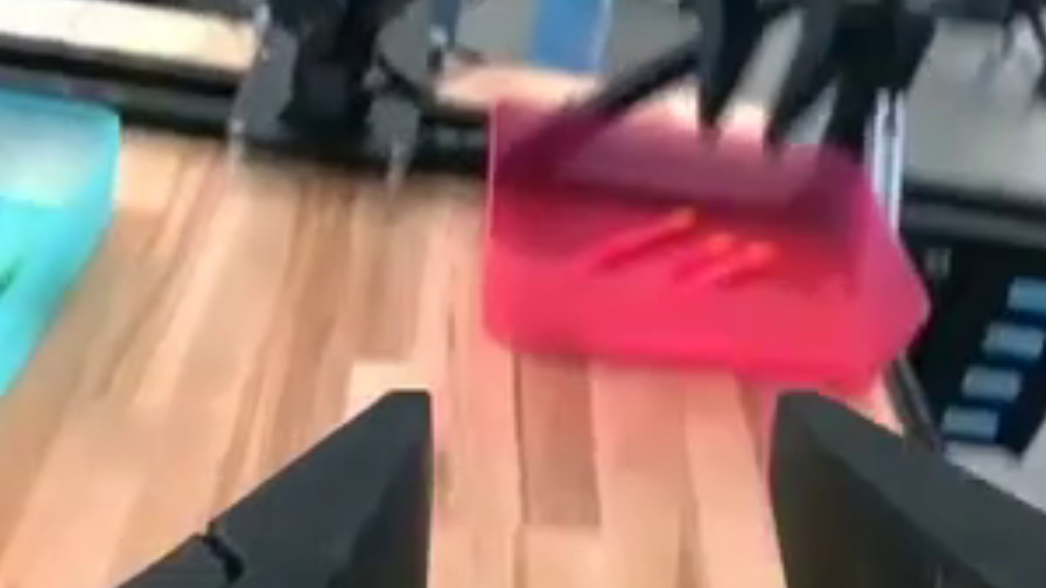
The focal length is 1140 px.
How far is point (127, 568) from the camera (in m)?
0.490
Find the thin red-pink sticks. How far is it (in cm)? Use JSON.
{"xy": [662, 236], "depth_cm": 77.5}
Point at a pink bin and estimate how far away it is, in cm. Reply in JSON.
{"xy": [694, 327], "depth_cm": 64.5}
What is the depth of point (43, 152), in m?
0.686
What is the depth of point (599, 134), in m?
0.784
